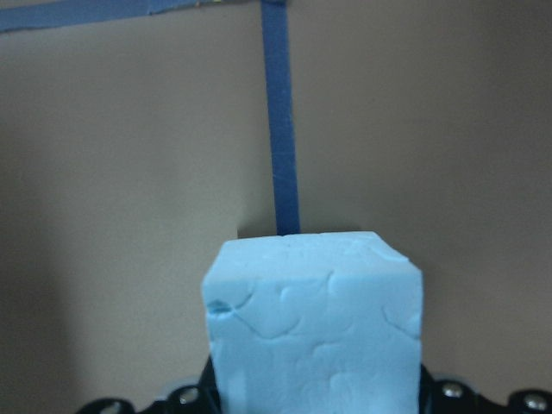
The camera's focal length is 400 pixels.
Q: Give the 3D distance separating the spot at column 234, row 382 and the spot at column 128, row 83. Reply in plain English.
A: Straight-line distance, the spot at column 234, row 382 to the spot at column 128, row 83: 4.8 inches.
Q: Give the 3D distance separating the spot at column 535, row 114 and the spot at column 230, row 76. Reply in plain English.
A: Straight-line distance, the spot at column 535, row 114 to the spot at column 230, row 76: 4.6 inches.
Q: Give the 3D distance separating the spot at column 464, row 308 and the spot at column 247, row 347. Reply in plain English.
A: Straight-line distance, the spot at column 464, row 308 to the spot at column 247, row 347: 4.0 inches.
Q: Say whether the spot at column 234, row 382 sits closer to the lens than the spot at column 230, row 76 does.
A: yep
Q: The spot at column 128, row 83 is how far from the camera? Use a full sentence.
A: Relative to the camera, the spot at column 128, row 83 sits at a depth of 6.4 inches.
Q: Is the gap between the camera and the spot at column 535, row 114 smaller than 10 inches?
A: yep
